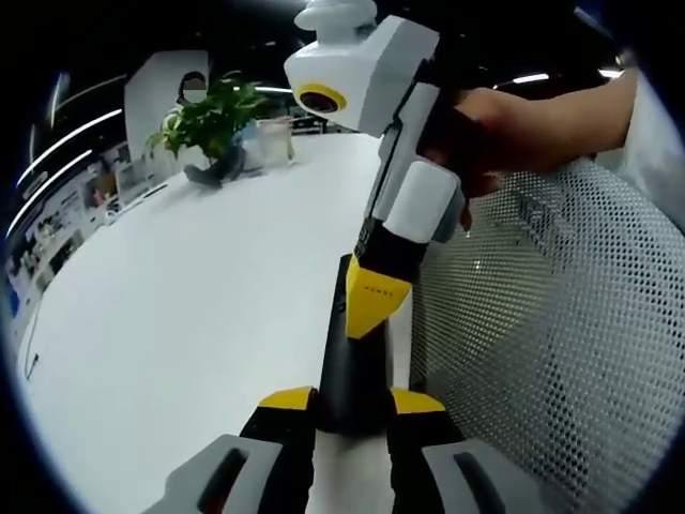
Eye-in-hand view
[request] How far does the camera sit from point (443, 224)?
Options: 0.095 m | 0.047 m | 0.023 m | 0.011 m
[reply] 0.095 m
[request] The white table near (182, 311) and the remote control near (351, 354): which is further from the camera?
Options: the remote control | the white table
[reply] the white table
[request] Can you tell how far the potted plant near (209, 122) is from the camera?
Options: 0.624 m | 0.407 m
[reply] 0.407 m
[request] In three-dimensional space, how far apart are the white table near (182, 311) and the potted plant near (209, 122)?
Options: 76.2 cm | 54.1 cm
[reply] 54.1 cm
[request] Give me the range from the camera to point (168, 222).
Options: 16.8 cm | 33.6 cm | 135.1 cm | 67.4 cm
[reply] 33.6 cm
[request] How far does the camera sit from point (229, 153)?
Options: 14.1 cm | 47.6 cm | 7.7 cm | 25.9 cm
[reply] 47.6 cm
